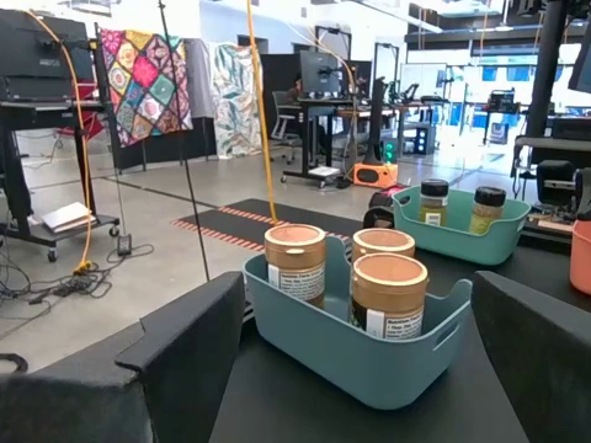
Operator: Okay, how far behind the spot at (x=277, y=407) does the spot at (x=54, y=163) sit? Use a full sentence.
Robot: The camera's distance to the spot at (x=54, y=163) is greater than its distance to the spot at (x=277, y=407) by 3.69 m.
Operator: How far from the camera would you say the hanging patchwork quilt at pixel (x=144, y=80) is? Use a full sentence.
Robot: From the viewpoint of this photo, the hanging patchwork quilt at pixel (x=144, y=80) is 4.99 m away.
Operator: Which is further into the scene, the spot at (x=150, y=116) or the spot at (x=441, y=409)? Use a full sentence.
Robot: Of the spot at (x=150, y=116) and the spot at (x=441, y=409), the camera is farther from the spot at (x=150, y=116).
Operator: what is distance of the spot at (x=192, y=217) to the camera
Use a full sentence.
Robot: In this image, the depth of the spot at (x=192, y=217) is roughly 3.58 m.
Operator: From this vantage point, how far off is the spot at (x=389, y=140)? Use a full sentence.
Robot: Measured from the camera, the spot at (x=389, y=140) is 4.59 m away.
